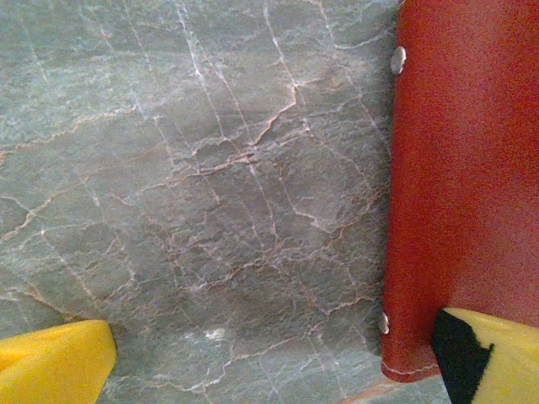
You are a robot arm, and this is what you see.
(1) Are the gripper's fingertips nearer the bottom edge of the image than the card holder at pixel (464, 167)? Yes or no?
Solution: yes
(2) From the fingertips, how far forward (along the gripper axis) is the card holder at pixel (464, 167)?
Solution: approximately 1.2cm
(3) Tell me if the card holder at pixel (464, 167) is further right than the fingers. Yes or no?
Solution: yes
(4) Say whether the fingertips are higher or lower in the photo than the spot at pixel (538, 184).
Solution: lower
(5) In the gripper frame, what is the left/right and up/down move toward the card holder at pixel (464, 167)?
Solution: 5.0cm right, then 4.3cm up
